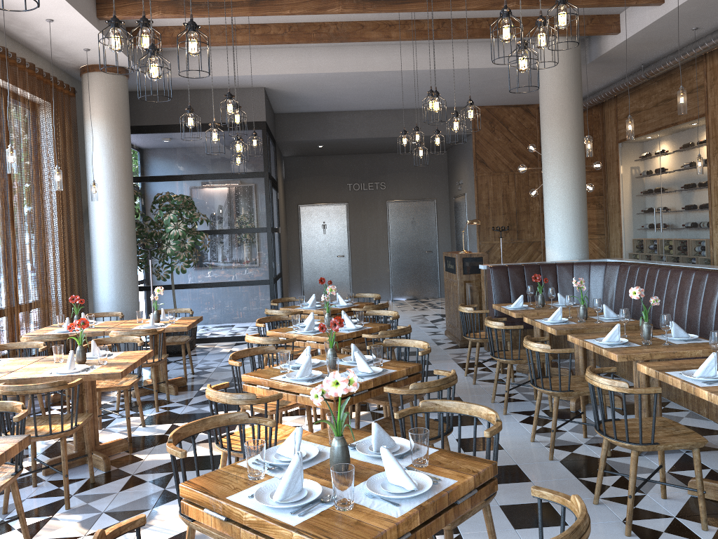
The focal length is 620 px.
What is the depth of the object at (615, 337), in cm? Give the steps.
Endpoints: (585, 340), (638, 346)
True size ≈ 39.1 cm
Size in the image = sqrt((638 - 585)^2 + (346 - 340)^2) = 53 px
Distance from the camera = focal length * true size / size in the image = 620 * 39.1 / 53 = 457.4 cm
